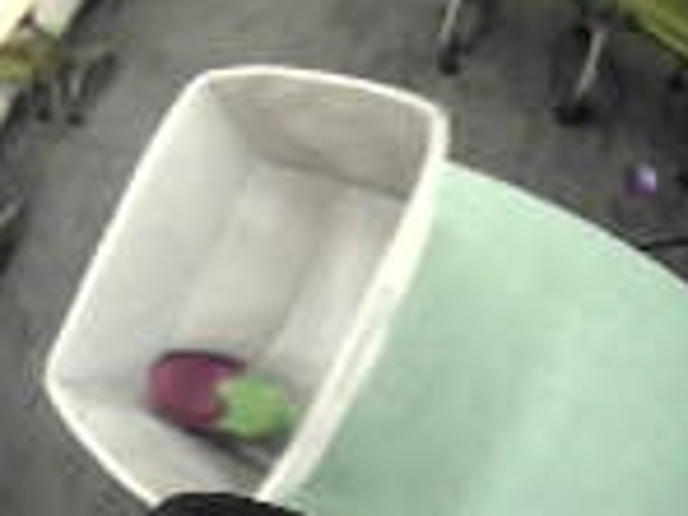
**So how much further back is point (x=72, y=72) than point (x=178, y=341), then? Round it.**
1.3 m.

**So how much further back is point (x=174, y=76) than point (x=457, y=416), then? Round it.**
1.2 m.

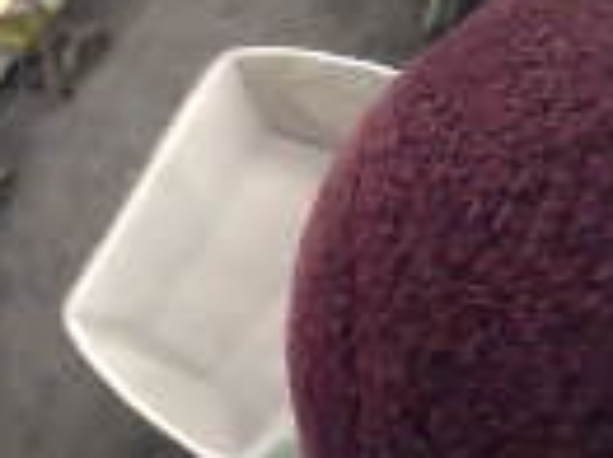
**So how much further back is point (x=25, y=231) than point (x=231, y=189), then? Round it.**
1.0 m.

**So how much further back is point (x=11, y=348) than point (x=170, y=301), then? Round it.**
0.9 m.

